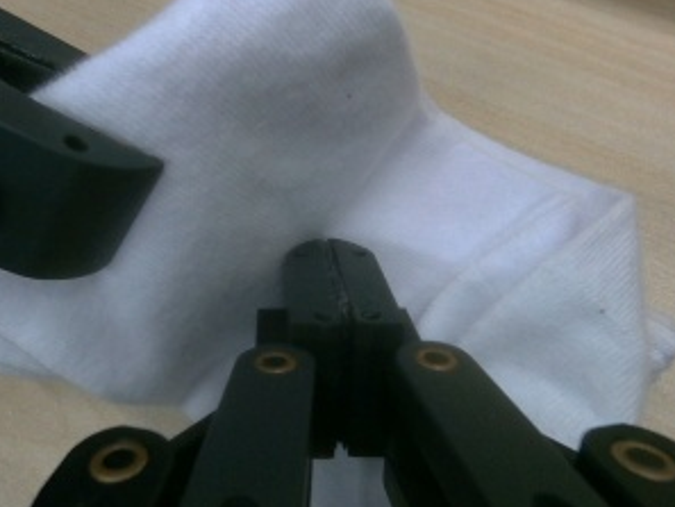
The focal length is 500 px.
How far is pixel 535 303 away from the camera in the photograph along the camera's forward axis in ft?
0.298

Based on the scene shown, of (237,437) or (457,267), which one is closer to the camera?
(237,437)

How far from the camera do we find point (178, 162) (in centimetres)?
8.0

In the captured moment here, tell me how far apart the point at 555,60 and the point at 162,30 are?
0.330 ft

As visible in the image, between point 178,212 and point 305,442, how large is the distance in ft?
0.157

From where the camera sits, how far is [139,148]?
0.245ft

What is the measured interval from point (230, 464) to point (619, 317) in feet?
0.239

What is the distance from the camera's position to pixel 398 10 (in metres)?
0.138

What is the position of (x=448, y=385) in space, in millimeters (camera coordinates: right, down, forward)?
(14, 17, 64)

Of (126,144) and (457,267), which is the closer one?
(126,144)

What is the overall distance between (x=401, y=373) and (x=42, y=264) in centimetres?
5.1

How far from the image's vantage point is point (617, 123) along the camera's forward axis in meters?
0.125

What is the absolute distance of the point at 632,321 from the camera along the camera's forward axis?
0.304 feet

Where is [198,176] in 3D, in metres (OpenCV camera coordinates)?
(-0.024, -0.013, 0.083)

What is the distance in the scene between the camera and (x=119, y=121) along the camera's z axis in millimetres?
72

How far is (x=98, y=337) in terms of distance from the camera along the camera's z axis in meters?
0.089

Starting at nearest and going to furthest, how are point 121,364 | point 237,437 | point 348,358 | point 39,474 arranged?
point 237,437 < point 348,358 < point 121,364 < point 39,474
